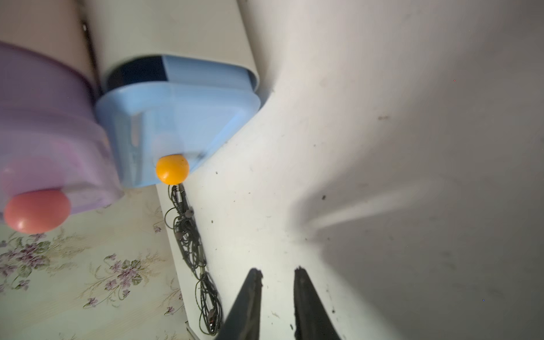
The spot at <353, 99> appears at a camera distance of 72 millimetres.
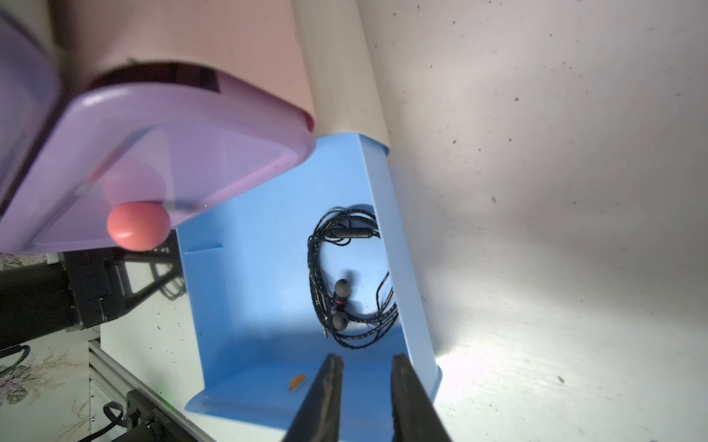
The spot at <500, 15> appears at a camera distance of 143 millimetres.
